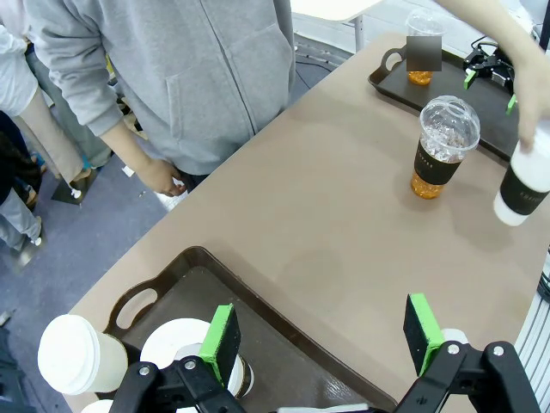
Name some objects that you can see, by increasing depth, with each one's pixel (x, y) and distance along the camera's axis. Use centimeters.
- clear plastic cup: [450, 128], 36.4 cm
- brown serving tray: [290, 368], 37.8 cm
- clear plastic cup: [422, 21], 51.9 cm
- brown serving tray: [498, 135], 52.8 cm

